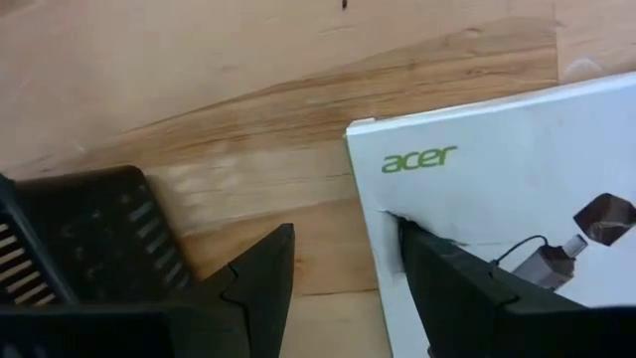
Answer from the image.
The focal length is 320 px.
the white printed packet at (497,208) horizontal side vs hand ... Right.
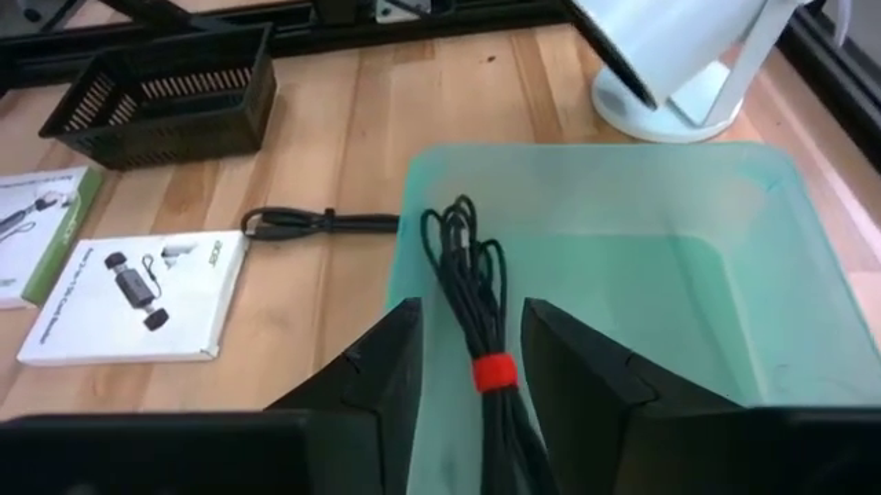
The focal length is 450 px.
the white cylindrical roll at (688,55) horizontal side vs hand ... Right.
